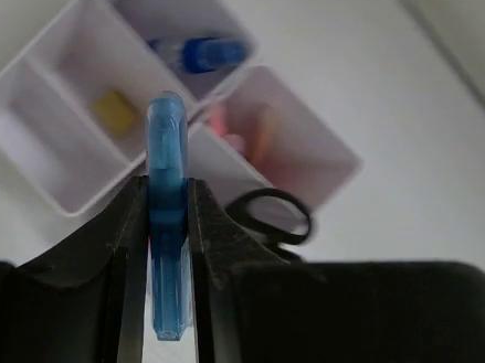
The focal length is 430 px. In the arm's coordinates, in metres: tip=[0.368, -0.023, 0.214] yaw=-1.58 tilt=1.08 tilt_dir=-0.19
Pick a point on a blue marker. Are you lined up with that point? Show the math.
Blue marker: pixel (166, 127)
Spot straight below the gripper: (170, 186)
Gap right in the picture: about -0.005 m
Gap up in the picture: about 0.019 m
Picture right, in the arm's axes = (cos(yaw), sin(yaw)) = (cos(-1.58), sin(-1.58)) = (-0.009, -1.000)
Picture up, in the arm's axes = (-sin(yaw), cos(yaw)) = (1.000, -0.009)
Move = gap right * picture right + gap up * picture up = -0.005 * (-0.009, -1.000) + 0.019 * (1.000, -0.009) = (0.019, 0.005) m
New position = tip + move = (0.368, -0.023) + (0.019, 0.005) = (0.387, -0.018) m
Length of the move = sqrt(0.019^2 + 0.005^2) = 0.01965 m
Lined up (within 0.02 m)? 0.01965 < 0.02, so yes
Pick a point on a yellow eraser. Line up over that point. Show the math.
Yellow eraser: pixel (116, 114)
Spot straight below the gripper: (170, 186)
Gap right in the picture: about 0.011 m (measured parallel to the ground, though from here the point appears left of the landing spot)
Gap up in the picture: about 0.067 m
Picture right, in the arm's axes = (cos(yaw), sin(yaw)) = (cos(-1.58), sin(-1.58)) = (-0.009, -1.000)
Picture up, in the arm's axes = (-sin(yaw), cos(yaw)) = (1.000, -0.009)
Move = gap right * picture right + gap up * picture up = 0.011 * (-0.009, -1.000) + 0.067 * (1.000, -0.009) = (0.067, -0.012) m
New position = tip + move = (0.368, -0.023) + (0.067, -0.012) = (0.435, -0.035) m
Length of the move = sqrt(0.067^2 + (-0.012)^2) = 0.068 m
Lined up before moving (within 0.02 m)? 0.068 >= 0.02, so no
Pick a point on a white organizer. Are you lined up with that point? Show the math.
White organizer: pixel (33, 111)
Spot straight below the gripper: (170, 186)
Gap right in the picture: about -0.051 m
Gap up in the picture: about 0.067 m
Picture right, in the arm's axes = (cos(yaw), sin(yaw)) = (cos(-1.58), sin(-1.58)) = (-0.009, -1.000)
Picture up, in the arm's axes = (-sin(yaw), cos(yaw)) = (1.000, -0.009)
Move = gap right * picture right + gap up * picture up = -0.051 * (-0.009, -1.000) + 0.067 * (1.000, -0.009) = (0.067, 0.050) m
New position = tip + move = (0.368, -0.023) + (0.067, 0.050) = (0.435, 0.027) m
Length of the move = sqrt(0.067^2 + 0.050^2) = 0.084 m
Lined up (within 0.02 m)? 0.084 >= 0.02, so no
